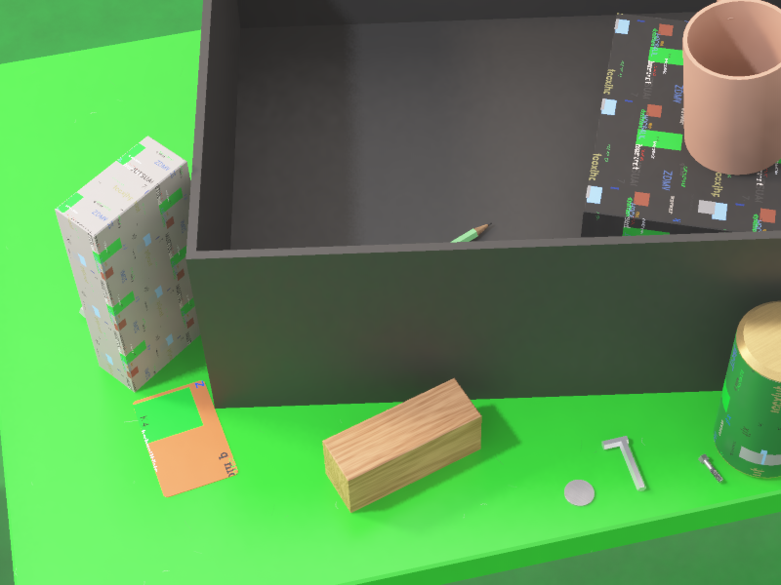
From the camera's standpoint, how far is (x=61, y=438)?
3.814 ft

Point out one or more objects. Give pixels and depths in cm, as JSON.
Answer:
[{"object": "block", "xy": [402, 445], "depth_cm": 110.1}, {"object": "hex key", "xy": [628, 458], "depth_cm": 113.3}]

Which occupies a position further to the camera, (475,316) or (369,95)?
(369,95)

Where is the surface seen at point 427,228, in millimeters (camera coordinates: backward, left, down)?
(-1270, -28, -50)

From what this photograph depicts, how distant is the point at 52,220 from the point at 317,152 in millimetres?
218

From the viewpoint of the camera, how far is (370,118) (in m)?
1.345

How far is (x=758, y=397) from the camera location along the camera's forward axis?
1057mm

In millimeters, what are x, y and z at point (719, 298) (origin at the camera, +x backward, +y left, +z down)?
(-1088, -218, 4)

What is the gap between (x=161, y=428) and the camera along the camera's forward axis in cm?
116.5

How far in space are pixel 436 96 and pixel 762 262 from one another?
389mm

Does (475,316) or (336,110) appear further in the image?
(336,110)

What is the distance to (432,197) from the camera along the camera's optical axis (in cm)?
129.0

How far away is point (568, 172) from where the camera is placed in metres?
1.303

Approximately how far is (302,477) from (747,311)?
0.325 metres

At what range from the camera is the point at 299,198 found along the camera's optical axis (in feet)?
4.241

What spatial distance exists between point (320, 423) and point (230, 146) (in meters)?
0.257

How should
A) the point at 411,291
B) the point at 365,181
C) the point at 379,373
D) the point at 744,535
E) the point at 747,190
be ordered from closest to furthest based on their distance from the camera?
the point at 411,291, the point at 379,373, the point at 747,190, the point at 365,181, the point at 744,535

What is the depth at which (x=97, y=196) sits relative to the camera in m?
1.066
